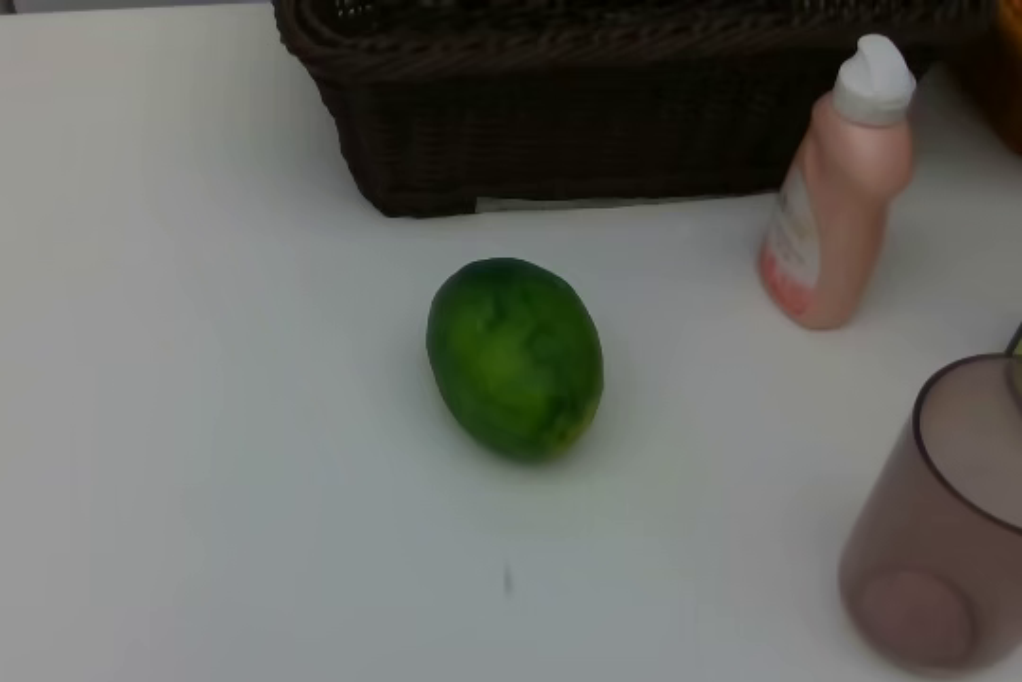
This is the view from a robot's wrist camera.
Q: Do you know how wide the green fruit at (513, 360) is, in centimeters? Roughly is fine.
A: 6 cm
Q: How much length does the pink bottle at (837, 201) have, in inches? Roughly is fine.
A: 5 in
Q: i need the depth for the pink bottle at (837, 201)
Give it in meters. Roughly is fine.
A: 0.44 m
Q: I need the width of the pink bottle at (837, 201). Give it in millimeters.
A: 41 mm
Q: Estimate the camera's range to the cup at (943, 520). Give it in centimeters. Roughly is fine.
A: 34 cm
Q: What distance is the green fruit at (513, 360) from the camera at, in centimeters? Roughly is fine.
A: 42 cm
